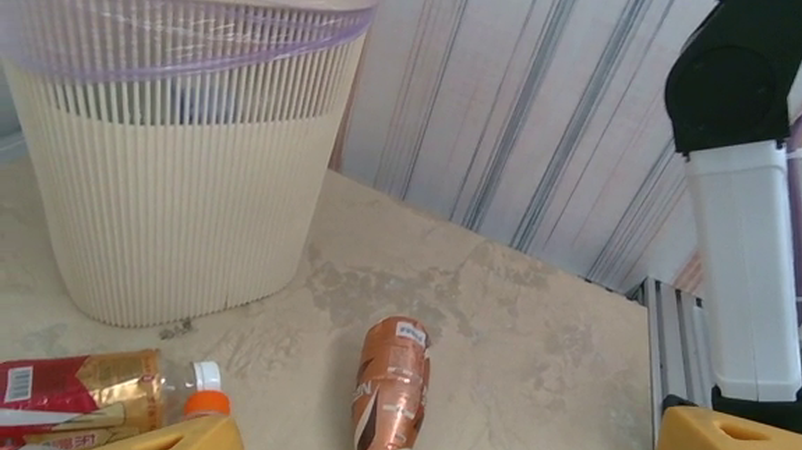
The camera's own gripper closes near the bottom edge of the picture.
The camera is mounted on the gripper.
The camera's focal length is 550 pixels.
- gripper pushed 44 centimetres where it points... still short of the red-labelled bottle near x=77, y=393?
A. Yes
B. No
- B
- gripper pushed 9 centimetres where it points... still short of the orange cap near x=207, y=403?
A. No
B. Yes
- B
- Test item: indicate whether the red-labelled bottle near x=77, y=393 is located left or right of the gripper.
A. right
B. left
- B
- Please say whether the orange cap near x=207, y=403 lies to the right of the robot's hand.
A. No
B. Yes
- A
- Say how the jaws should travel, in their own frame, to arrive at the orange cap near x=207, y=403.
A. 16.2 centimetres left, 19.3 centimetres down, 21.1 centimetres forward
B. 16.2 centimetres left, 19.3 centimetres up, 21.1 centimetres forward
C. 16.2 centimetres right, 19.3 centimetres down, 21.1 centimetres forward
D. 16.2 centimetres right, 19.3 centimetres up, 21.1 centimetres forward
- A
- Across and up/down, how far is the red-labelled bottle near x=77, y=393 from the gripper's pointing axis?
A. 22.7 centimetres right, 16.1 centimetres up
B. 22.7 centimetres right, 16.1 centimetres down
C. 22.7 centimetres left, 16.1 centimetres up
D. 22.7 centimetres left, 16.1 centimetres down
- D
